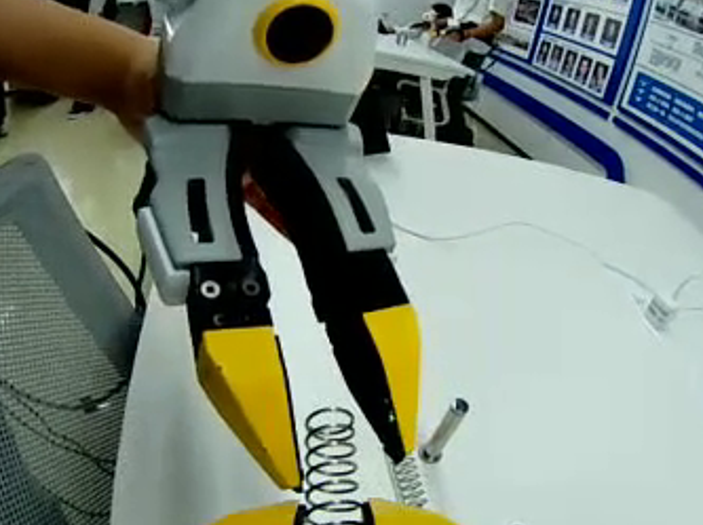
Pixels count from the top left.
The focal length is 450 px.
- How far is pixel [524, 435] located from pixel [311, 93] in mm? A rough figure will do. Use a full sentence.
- The Euclidean distance from pixel [524, 435] to pixel [311, 93] measures 293 millimeters.
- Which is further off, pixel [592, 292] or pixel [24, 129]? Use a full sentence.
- Looking at pixel [592, 292] and pixel [24, 129], the one further back is pixel [24, 129].
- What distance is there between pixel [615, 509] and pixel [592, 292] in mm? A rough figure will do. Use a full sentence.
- Measured point to point, pixel [615, 509] and pixel [592, 292] are 314 millimeters apart.
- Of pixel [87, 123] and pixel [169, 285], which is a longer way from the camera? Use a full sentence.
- For pixel [87, 123] versus pixel [169, 285], the deeper object is pixel [87, 123].
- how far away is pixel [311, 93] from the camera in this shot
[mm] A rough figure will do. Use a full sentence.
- The camera sees pixel [311, 93] at a depth of 155 millimeters.
